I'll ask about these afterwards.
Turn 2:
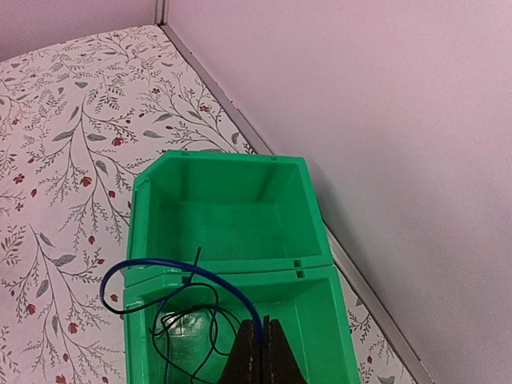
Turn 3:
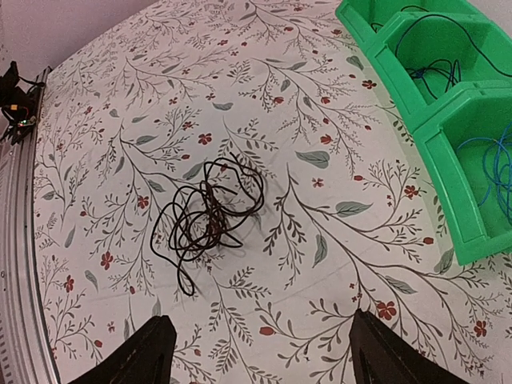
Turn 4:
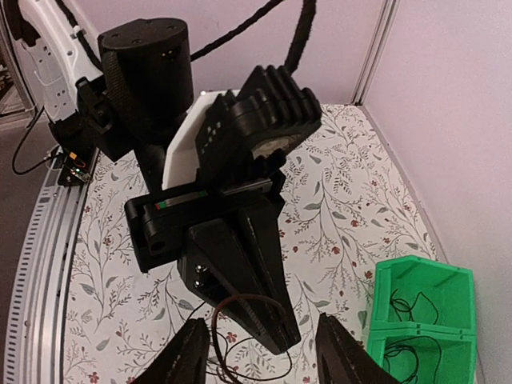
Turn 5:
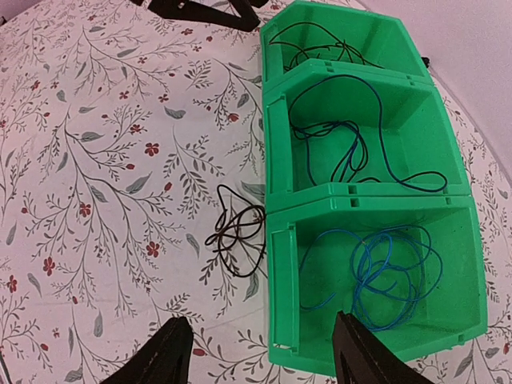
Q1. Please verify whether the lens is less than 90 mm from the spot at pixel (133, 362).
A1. yes

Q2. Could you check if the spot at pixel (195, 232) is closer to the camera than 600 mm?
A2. yes

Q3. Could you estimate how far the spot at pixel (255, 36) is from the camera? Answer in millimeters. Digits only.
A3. 342

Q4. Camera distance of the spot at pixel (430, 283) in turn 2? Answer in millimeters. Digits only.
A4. 241

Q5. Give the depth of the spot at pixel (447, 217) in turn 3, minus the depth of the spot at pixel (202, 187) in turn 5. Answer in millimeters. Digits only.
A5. -85

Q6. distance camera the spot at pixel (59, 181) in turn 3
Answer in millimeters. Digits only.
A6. 320

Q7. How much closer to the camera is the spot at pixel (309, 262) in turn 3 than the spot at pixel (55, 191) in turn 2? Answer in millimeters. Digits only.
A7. 61

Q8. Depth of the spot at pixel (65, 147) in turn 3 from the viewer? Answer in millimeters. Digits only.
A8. 354

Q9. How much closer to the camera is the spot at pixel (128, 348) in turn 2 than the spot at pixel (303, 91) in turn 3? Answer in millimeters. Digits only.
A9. 119

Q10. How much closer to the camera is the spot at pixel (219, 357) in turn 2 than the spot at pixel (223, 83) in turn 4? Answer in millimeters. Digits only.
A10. 497

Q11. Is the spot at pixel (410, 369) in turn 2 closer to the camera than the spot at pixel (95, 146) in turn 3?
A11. yes

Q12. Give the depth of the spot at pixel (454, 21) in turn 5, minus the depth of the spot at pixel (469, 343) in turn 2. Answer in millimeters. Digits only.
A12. 88

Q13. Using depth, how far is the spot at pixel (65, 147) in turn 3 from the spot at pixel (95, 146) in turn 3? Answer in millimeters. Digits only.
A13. 80

